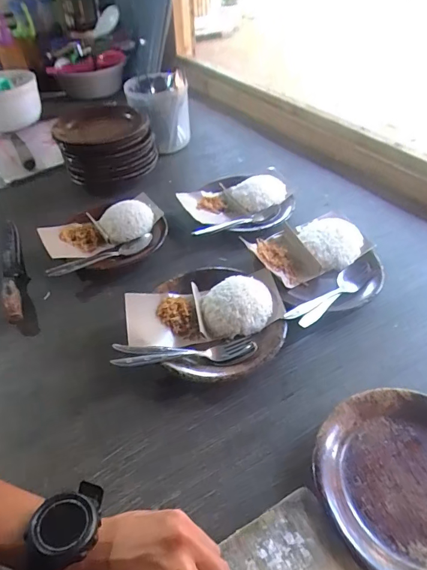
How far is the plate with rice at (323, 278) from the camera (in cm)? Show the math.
Endpoints: (240, 237), (384, 281)
Real size ≈ 23.0 cm
Size in pixels = sqrt((384 - 240)^2 + (281 - 237)^2) = 151 px
Focal length ≈ 390 px
Distance = focal length * real size / size in pixels = 390 * 23.0 / 151 = 59.4 cm
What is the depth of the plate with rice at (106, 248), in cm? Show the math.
Endpoints: (47, 252), (163, 211)
Real size ≈ 21.3 cm
Size in pixels = sqrt((163 - 47)^2 + (252 - 211)^2) = 123 px
Distance = focal length * real size / size in pixels = 390 * 21.3 / 123 = 67.5 cm
